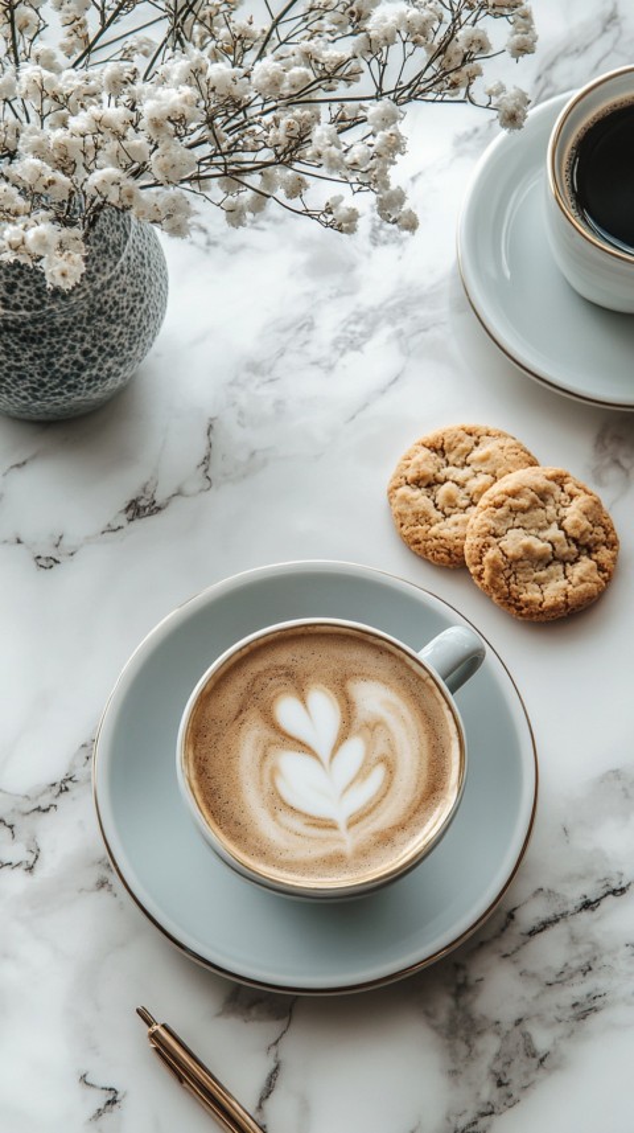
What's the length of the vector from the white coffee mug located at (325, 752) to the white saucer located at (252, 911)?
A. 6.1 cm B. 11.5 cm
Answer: A
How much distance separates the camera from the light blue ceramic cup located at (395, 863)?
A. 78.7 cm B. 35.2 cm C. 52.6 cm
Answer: C
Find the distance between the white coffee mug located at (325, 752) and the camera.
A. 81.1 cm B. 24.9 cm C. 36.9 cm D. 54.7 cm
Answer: D
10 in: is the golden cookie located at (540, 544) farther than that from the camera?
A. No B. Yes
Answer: B
